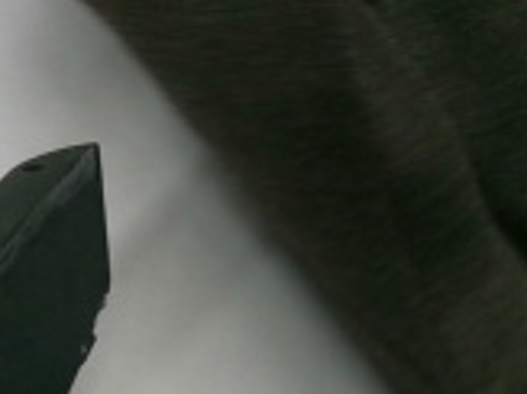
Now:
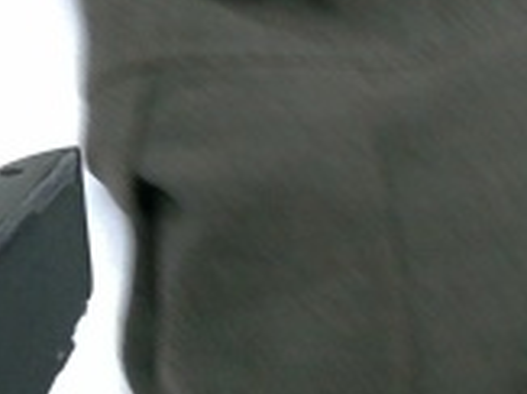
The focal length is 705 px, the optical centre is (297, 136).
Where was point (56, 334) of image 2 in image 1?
on the gripper
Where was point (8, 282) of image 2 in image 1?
on the gripper
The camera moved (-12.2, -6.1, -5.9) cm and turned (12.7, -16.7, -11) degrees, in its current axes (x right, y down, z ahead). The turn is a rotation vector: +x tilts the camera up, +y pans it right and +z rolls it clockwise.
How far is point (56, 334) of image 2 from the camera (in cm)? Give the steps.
In image 1: it moves with the camera, so can't triangulate
Depth ~ 8.9 cm
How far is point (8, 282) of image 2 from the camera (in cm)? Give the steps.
In image 1: it moves with the camera, so can't triangulate
Depth ~ 7.5 cm
